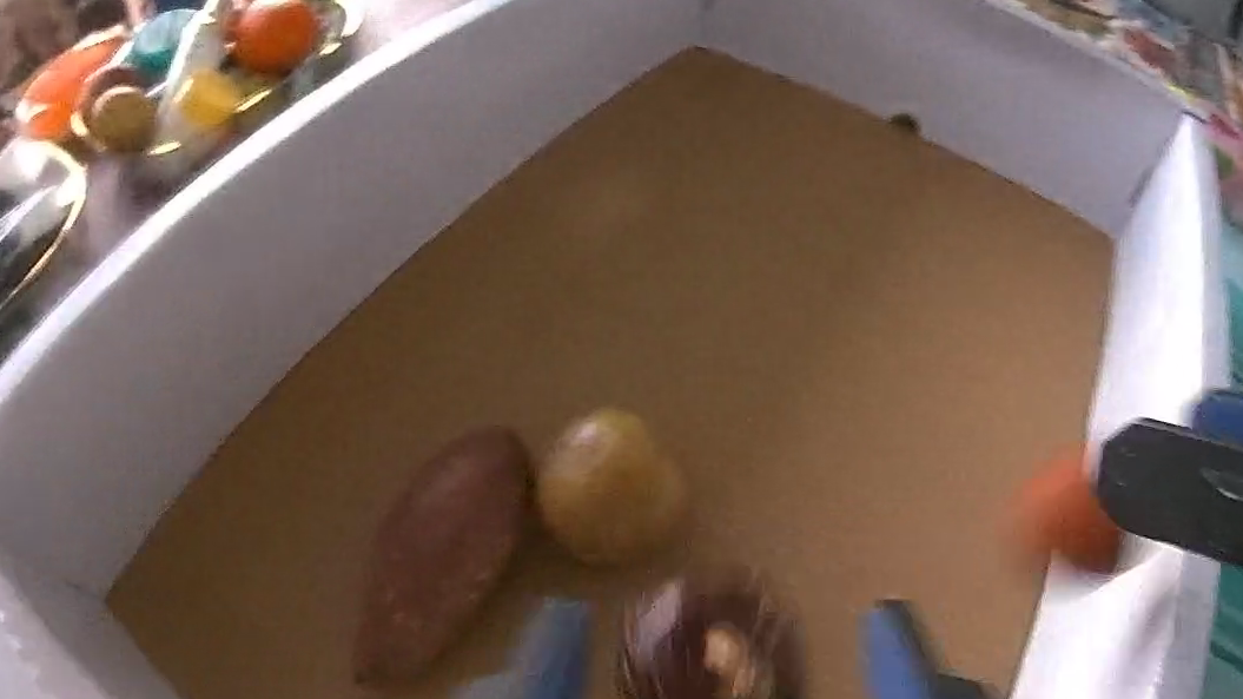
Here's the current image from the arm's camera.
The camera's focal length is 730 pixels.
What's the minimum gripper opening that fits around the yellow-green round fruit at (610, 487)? 1.6 inches
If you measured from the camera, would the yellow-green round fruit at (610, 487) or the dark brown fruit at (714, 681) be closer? the dark brown fruit
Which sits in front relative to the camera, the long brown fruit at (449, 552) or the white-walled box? the long brown fruit
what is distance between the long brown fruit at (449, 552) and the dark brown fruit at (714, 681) 4.7 inches
